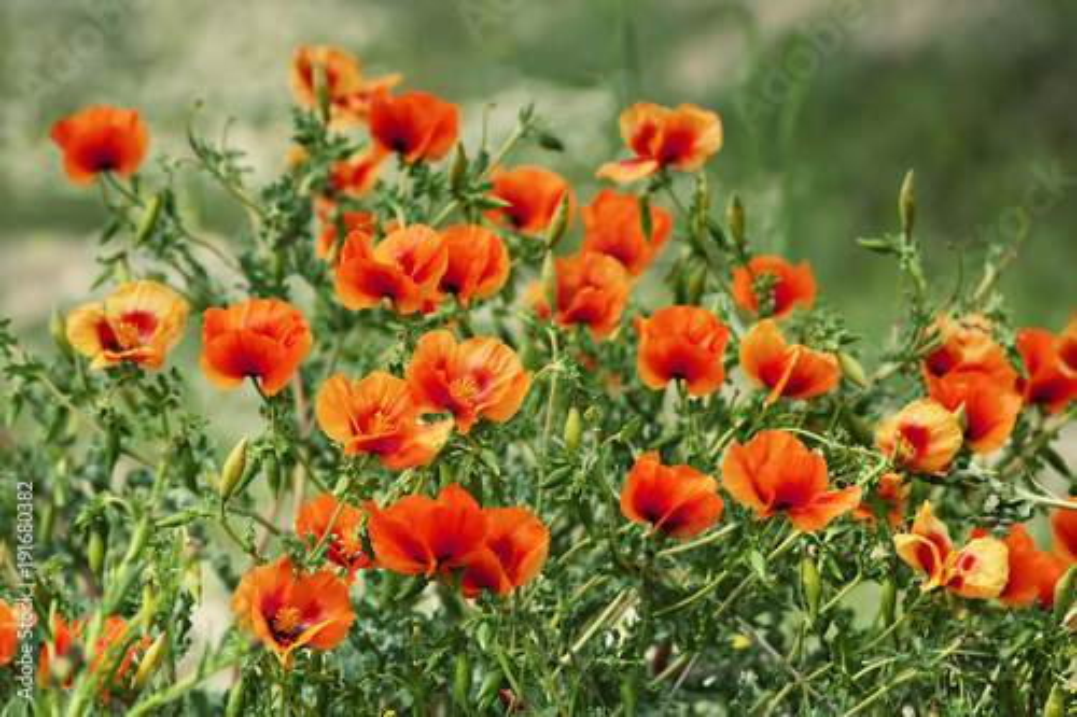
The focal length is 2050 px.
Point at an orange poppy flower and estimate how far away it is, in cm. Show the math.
Position in the image: (785, 481)
Opposite edges: (726, 455), (851, 509)
Size in the image = sqrt((851 - 726)**2 + (509 - 455)**2) = 136 px
Actual size ~ 4.9 cm
Distance from the camera = focal length * actual size / size in the image = 2050 * 4.9 / 136 = 73.9 cm
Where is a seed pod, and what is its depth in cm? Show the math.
Position in the image: (233, 470)
Opposite edges: (220, 504), (246, 438)
Size in the image = sqrt((246 - 220)**2 + (504 - 438)**2) = 71 px
Actual size ~ 2.6 cm
Distance from the camera = focal length * actual size / size in the image = 2050 * 2.6 / 71 = 75.1 cm
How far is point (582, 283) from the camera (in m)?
0.852
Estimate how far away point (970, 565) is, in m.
0.753
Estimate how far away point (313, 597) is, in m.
0.724
